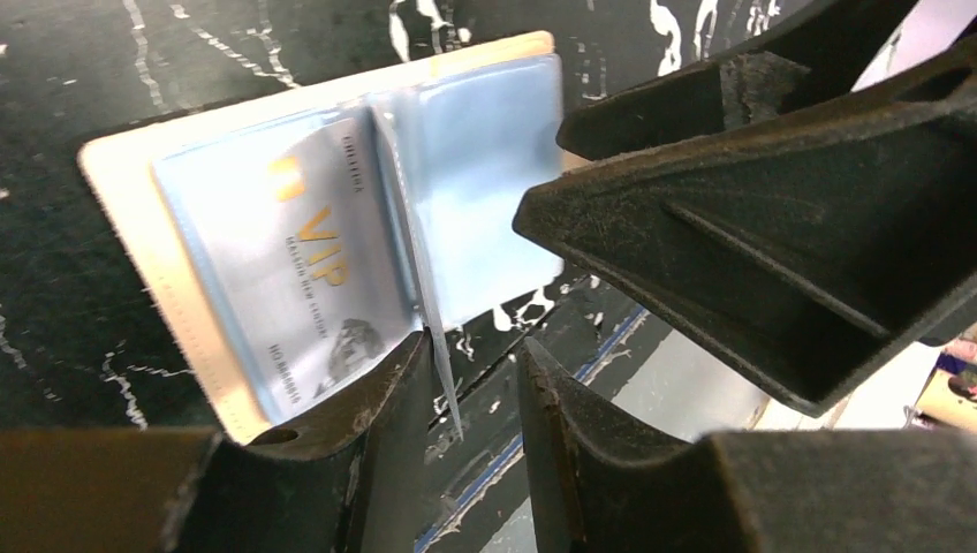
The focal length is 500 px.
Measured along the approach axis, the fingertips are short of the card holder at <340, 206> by 0.04 m.
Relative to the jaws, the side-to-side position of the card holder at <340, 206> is 0.04 m left.
